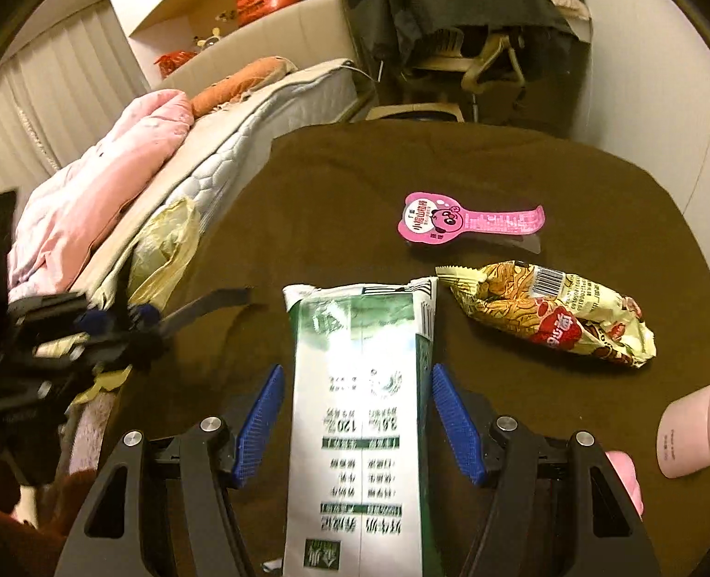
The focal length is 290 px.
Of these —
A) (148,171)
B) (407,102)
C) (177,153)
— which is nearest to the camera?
(148,171)

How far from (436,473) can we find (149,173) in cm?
74.4

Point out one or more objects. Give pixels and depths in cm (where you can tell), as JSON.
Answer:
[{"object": "pink lollipop wrapper", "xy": [451, 221], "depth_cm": 17.4}, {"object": "yellow snack wrapper", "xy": [544, 309], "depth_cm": 11.4}, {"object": "pink cup", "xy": [692, 438]}]

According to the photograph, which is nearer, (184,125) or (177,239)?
(177,239)

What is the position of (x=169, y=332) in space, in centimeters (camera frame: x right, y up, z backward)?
(-9.6, -2.2, -12.5)

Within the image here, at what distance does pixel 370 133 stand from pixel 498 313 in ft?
0.855

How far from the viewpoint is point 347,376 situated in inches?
4.44

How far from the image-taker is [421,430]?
95mm

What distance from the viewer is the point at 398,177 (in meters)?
0.239

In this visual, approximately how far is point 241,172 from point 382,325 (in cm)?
51.3

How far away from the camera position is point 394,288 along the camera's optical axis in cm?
13.4

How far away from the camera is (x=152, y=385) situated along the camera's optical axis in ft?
0.542

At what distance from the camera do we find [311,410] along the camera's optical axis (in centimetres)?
10.8

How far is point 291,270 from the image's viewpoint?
0.197m

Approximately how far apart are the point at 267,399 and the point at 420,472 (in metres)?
0.060

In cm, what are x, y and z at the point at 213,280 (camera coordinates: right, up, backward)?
(-11.3, 0.7, -21.0)

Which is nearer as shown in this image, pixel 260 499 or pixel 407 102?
pixel 260 499

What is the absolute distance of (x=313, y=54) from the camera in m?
0.876
